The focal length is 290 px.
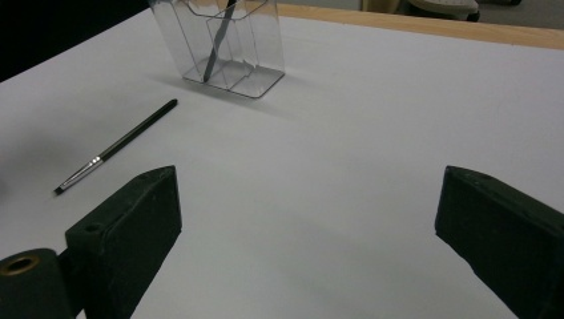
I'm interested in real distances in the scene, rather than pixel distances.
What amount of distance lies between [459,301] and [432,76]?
225 mm

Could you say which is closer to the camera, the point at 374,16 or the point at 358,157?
the point at 358,157

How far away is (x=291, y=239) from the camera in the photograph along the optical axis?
0.646ft

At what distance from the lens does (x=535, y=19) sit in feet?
4.985

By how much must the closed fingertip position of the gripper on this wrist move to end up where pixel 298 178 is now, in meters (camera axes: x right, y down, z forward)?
(0.005, 0.009, 0.120)

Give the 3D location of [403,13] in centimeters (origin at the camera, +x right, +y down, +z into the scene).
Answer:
(75.2, -89.4, 176.6)

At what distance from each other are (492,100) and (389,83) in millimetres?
94

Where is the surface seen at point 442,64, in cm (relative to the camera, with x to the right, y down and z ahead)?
(17.5, -10.3, 31.2)

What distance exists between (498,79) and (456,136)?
0.100 metres

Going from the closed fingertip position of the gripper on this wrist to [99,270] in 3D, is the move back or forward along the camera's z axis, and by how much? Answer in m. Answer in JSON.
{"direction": "back", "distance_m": 0.053}

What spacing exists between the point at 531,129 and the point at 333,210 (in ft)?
0.588

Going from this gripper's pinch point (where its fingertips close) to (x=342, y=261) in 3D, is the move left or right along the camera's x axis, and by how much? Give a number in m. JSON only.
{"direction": "right", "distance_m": 0.030}

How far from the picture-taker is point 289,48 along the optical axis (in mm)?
381

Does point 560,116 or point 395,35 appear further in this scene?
point 395,35

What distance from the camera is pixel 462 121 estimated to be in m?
0.250

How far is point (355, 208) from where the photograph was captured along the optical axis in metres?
0.207

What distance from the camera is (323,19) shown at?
0.473 m

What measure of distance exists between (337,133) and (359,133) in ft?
0.065

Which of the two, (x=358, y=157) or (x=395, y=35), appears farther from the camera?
(x=395, y=35)

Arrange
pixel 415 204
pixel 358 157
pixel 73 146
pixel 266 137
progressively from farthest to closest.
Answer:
pixel 73 146 > pixel 266 137 > pixel 358 157 > pixel 415 204

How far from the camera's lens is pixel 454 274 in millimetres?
167

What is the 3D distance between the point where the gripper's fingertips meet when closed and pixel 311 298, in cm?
9.5

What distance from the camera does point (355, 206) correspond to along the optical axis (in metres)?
0.207

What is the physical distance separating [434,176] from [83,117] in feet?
1.223

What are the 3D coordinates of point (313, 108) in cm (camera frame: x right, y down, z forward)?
(3.2, -5.1, 29.1)

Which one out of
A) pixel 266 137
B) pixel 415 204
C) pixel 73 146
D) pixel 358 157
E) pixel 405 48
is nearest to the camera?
pixel 415 204

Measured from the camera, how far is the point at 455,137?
0.784 ft
